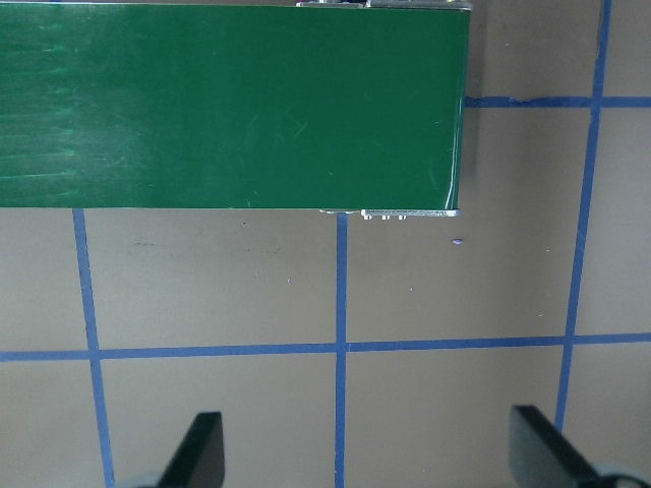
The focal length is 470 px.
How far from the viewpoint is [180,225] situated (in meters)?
0.44

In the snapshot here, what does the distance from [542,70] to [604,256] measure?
0.640 feet

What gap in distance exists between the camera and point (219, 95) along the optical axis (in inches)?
14.03

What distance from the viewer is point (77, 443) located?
0.49m

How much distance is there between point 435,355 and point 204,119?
1.050 ft

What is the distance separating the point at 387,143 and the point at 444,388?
27.4 cm

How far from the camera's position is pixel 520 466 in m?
0.14

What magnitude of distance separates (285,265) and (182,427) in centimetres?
20.5

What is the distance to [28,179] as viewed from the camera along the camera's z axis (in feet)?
1.18

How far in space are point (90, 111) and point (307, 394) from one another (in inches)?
13.00

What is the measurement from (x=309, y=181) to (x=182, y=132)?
10.4 cm

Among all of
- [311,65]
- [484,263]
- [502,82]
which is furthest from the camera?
[484,263]

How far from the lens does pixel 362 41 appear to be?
0.35 m

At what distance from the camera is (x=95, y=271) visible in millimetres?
447

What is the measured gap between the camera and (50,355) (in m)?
0.46

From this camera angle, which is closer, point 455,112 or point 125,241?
point 455,112

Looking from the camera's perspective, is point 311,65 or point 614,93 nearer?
point 311,65

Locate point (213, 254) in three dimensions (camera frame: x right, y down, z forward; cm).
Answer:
(-11.1, 1.1, 44.9)

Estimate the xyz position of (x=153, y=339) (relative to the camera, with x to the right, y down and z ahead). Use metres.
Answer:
(-0.175, 0.095, 0.465)

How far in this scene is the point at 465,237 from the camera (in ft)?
1.51

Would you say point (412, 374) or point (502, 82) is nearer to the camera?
point (502, 82)

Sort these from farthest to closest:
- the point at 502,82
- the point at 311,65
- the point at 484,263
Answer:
1. the point at 484,263
2. the point at 502,82
3. the point at 311,65

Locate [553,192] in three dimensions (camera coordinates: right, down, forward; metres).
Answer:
(0.217, -0.049, 0.455)
